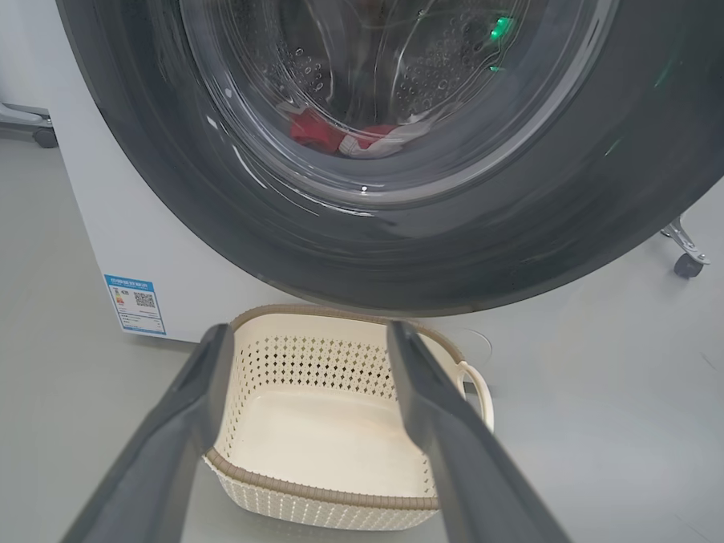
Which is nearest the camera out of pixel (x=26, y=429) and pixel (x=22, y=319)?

Pixel (x=26, y=429).

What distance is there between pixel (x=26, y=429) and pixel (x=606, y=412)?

30.5 in.

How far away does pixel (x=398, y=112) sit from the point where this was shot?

14.8 in.

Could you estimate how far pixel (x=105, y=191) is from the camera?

15.6 in.

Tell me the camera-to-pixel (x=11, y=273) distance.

20.0 in.

